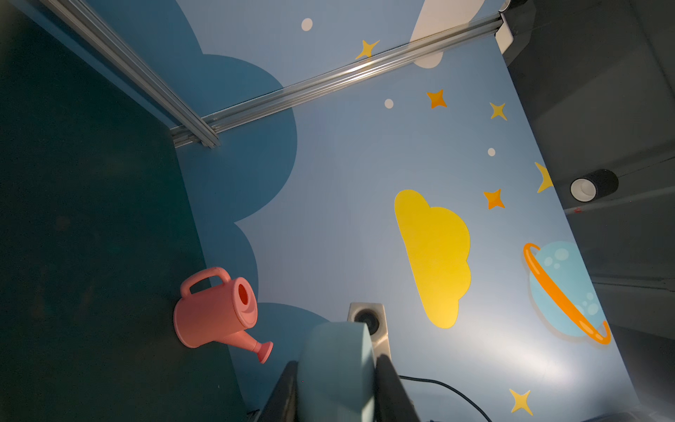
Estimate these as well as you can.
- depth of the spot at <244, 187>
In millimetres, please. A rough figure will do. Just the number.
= 593
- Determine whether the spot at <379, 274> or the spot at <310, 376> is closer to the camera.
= spot at <310, 376>
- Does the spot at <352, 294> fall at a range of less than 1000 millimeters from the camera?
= yes
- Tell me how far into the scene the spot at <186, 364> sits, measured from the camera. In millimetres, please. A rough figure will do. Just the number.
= 414
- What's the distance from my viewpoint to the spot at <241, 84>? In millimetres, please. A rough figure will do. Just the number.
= 547
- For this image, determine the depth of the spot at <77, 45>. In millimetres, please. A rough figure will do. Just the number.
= 363
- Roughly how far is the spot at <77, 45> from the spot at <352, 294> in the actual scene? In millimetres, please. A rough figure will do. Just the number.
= 643
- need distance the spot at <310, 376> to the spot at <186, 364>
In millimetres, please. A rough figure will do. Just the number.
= 452
